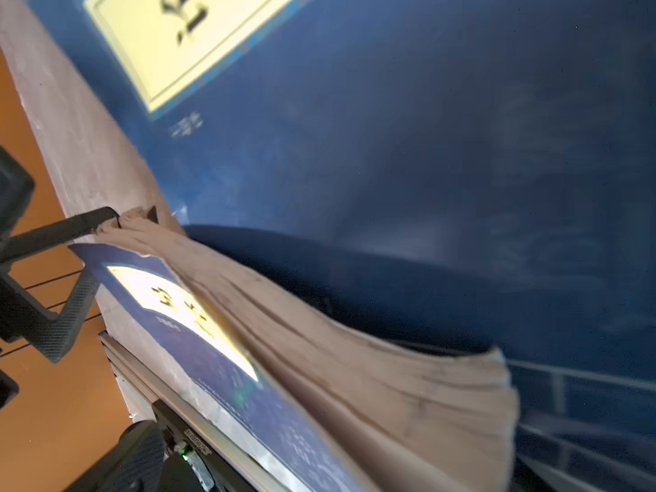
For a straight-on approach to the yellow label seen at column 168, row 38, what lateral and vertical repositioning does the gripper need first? 3.3 centimeters left, 10.0 centimeters up
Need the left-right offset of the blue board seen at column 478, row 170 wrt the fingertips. 3.1 centimeters right
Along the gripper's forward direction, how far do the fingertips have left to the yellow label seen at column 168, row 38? 3.1 centimeters
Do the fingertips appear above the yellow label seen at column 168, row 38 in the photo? no
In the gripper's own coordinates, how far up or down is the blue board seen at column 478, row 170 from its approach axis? 7.7 centimeters up
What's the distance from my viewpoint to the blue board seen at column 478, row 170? 5.3 centimeters
